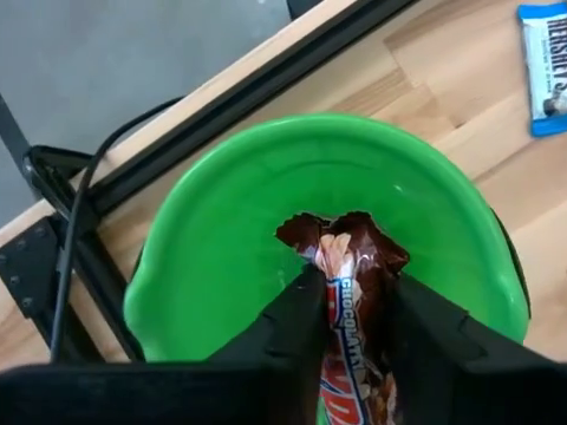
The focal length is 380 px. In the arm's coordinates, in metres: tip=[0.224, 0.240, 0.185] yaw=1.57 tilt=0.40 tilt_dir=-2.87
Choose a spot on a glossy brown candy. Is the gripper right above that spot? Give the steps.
Glossy brown candy: at (344, 278)
Where the gripper would land: (354, 283)
Offset right in the image ≈ -0.002 m
Offset up in the image ≈ 0.004 m
Image right, in the arm's axes = (cos(yaw), sin(yaw)) = (cos(1.57), sin(1.57)) = (0.001, 1.000)
Image up, in the arm's axes = (-sin(yaw), cos(yaw)) = (-1.000, 0.001)
Move = offset right * image right + offset up * image up = -0.002 * (0.001, 1.000) + 0.004 * (-1.000, 0.001) = (-0.004, -0.002) m
Target = tip + move = (0.224, 0.240) + (-0.004, -0.002) = (0.220, 0.238) m
Distance to move = sqrt((-0.004)^2 + (-0.002)^2) = 0.004 m
Lined up (within 0.02 m)? 0.004 < 0.02, so yes
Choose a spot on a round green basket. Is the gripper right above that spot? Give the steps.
Round green basket: at (221, 224)
Where the gripper would land: (354, 283)
Offset right in the image ≈ -0.075 m
Offset up in the image ≈ 0.018 m
Image right, in the arm's axes = (cos(yaw), sin(yaw)) = (cos(1.57), sin(1.57)) = (0.001, 1.000)
Image up, in the arm's axes = (-sin(yaw), cos(yaw)) = (-1.000, 0.001)
Move = offset right * image right + offset up * image up = -0.075 * (0.001, 1.000) + 0.018 * (-1.000, 0.001) = (-0.018, -0.075) m
Target = tip + move = (0.224, 0.240) + (-0.018, -0.075) = (0.206, 0.165) m
Distance to move = sqrt((-0.018)^2 + (-0.075)^2) = 0.077 m
Lined up (within 0.02 m)? 0.077 >= 0.02, so no
